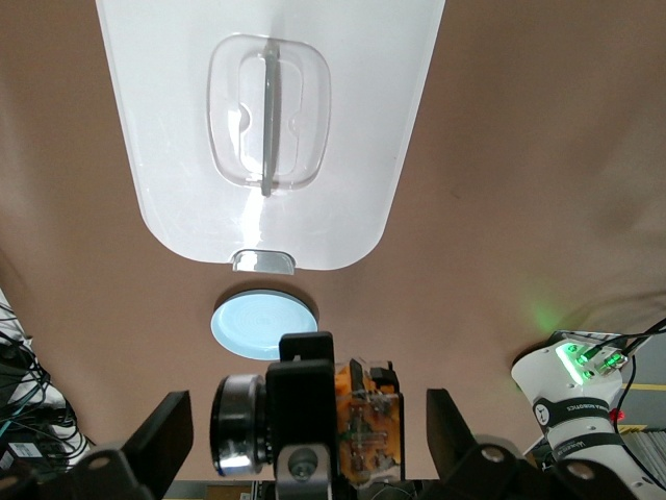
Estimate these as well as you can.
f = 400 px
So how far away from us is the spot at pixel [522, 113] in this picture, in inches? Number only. 19.4
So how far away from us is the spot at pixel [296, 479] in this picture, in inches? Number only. 6.3
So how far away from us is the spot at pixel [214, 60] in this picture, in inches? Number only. 11.7
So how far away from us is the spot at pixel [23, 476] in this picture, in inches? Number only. 3.9
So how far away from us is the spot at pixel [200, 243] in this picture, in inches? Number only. 16.0
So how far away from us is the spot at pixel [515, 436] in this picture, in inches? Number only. 43.9
